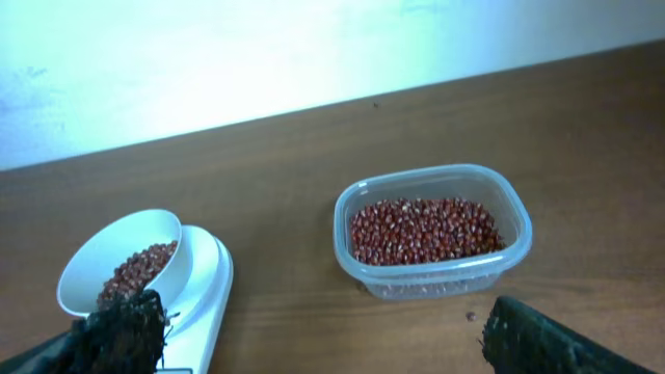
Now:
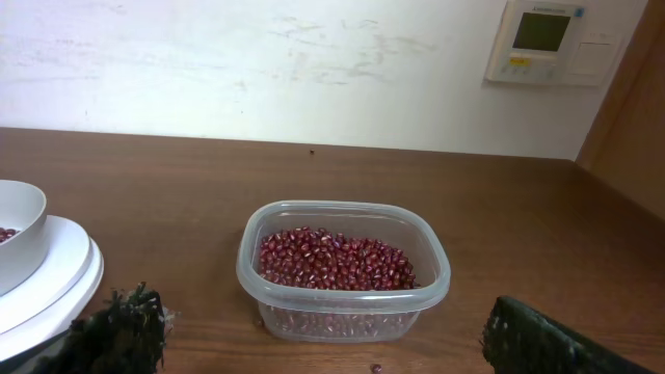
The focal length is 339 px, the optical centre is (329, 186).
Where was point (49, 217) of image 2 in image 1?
[181, 228]
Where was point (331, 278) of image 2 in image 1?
[418, 245]
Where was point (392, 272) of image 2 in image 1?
[474, 228]
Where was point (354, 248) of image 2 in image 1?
[435, 211]
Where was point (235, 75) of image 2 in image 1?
[285, 49]
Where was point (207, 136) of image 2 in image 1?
[274, 113]
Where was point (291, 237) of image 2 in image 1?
[375, 212]
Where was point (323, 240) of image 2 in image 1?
[404, 209]
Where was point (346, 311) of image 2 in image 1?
[436, 279]
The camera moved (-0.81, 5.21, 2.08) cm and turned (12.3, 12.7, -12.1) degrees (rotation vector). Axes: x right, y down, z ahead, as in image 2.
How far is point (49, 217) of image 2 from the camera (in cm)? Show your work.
In image 1: (181, 228)
Lens distortion: small
With the camera's turn undone = (181, 228) rotated by (-12.3, -12.7, 12.1) degrees = (55, 269)
Disparity in y = 269 - 217 = 52 px
Pixels from centre = 269 - 186 = 83 px
Depth = (focal length · move down - pixels from centre · move ahead) / disparity = (339 · 5.21 - 83 · 2.08) / 52 = (1766.19 - 172.64) / 52 = 1593.55 / 52 = 30.6 cm
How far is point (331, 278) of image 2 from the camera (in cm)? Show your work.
In image 1: (418, 245)
Lens distortion: small
With the camera's turn undone = (418, 245) rotated by (-12.3, -12.7, 12.1) degrees = (322, 331)
Disparity in y = 331 - 278 = 53 px
Pixels from centre = 331 - 186 = 145 px
Depth = (focal length · move down - pixels from centre · move ahead) / disparity = (339 · 5.21 - 145 · 2.08) / 53 = (1766.19 - 301.6) / 53 = 1464.59 / 53 = 27.6 cm
